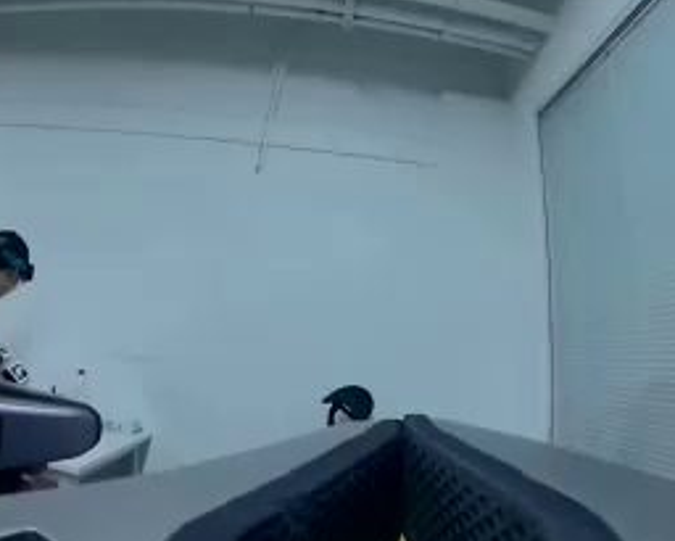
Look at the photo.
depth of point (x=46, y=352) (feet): 6.3
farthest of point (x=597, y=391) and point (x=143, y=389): point (x=143, y=389)
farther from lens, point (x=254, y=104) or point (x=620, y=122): point (x=254, y=104)
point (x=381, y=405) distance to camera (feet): 6.2
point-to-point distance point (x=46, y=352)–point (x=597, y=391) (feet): 8.4
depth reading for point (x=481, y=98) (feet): 7.0
